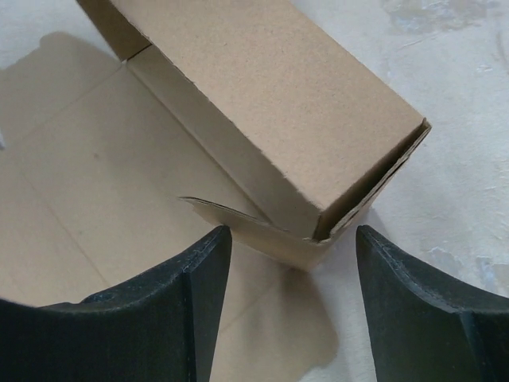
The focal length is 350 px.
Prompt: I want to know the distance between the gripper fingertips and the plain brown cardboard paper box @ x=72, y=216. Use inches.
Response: Around 5.5 in

